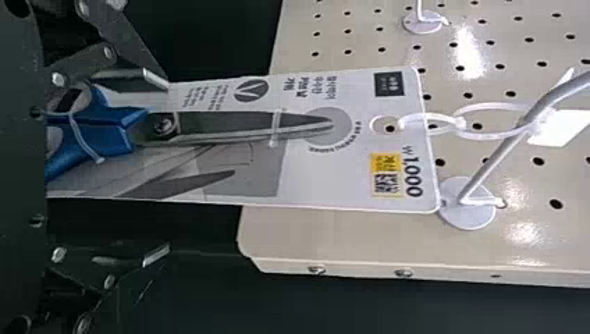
For this image, determine the depth of the scissors at pixel (228, 125). I need it in millimeters. Answer in JSON. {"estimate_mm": 124}
From the camera's viewpoint, is point (526, 28) closer in than point (539, 195)? Answer in JSON. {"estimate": false}
Tell me how far into the scene point (429, 43) sits, measured from the camera. I need it in millimeters. Answer in JSON. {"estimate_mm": 255}
Judging by depth only, is point (490, 212) nearer to the viewer than point (555, 118)? Answer in JSON. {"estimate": false}
In terms of distance to the camera, which is greater: point (298, 117) or point (476, 183)? Answer in JSON. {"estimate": "point (476, 183)"}
Taking depth into account, what's the distance between the scissors at pixel (228, 125) and point (526, 28) (millimeters)? Answer in JSON. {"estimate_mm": 268}
What's the distance between point (539, 195) and point (298, 117) (millimeters)? Answer in JSON. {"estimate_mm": 153}
